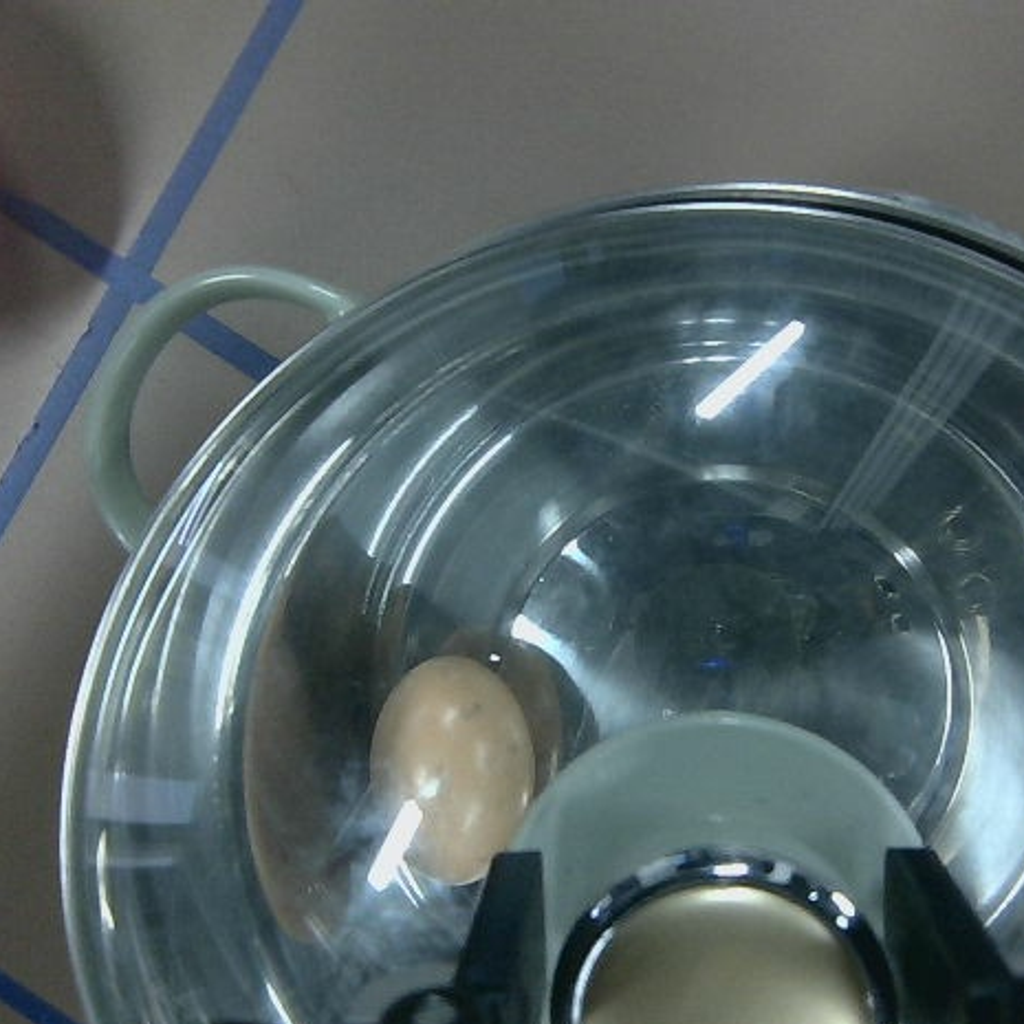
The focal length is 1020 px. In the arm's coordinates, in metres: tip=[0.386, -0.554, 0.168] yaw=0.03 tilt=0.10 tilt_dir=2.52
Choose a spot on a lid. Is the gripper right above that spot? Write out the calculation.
Lid: at (829, 463)
Where the gripper would land: (711, 904)
Error right in the image ≈ 0.030 m
Error up in the image ≈ 0.071 m
Image right, in the arm's axes = (cos(yaw), sin(yaw)) = (cos(0.03), sin(0.03)) = (1.000, 0.030)
Image up, in the arm's axes = (-sin(yaw), cos(yaw)) = (-0.030, 1.000)
Move = error right · image right + error up · image up = 0.030 · (1.000, 0.030) + 0.071 · (-0.030, 1.000) = (0.028, 0.072) m
Target = tip + move = (0.386, -0.554) + (0.028, 0.072) = (0.414, -0.482) m
Distance to move = √(0.028² + 0.072²) = 0.077 m
Lined up (within 0.02 m)? 0.077 ≥ 0.02, so no
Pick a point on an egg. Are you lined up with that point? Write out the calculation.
Egg: at (450, 743)
Where the gripper would land: (711, 904)
Error right in the image ≈ -0.066 m
Error up in the image ≈ 0.003 m
Image right, in the arm's axes = (cos(yaw), sin(yaw)) = (cos(0.03), sin(0.03)) = (1.000, 0.030)
Image up, in the arm's axes = (-sin(yaw), cos(yaw)) = (-0.030, 1.000)
Move = error right · image right + error up · image up = -0.066 · (1.000, 0.030) + 0.003 · (-0.030, 1.000) = (-0.066, 0.001) m
Target = tip + move = (0.386, -0.554) + (-0.066, 0.001) = (0.320, -0.553) m
Distance to move = √((-0.066)² + 0.001²) = 0.066 m
Lined up (within 0.02 m)? 0.066 ≥ 0.02, so no
